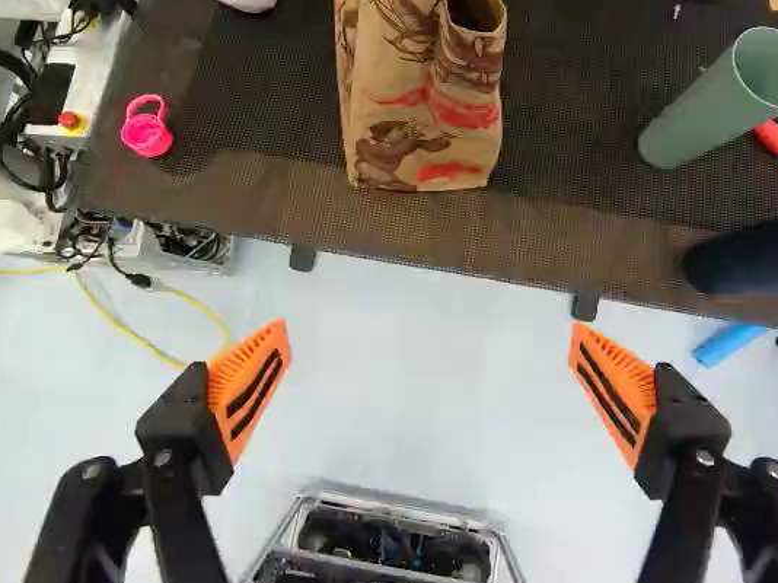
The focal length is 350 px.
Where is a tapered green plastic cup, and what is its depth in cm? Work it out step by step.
Position in the image: (713, 110)
Edges: (707, 69), (741, 136)
Apparent size = √((741 − 707)² + (136 − 69)²) = 75 px
True size ≈ 8.2 cm
Depth = focal length × true size ÷ apparent size = 350 × 8.2 ÷ 75 = 38.3 cm
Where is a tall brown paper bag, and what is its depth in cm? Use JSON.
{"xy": [426, 114], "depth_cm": 27.0}
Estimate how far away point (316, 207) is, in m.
0.460
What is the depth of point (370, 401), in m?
1.028
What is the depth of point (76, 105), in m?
0.599
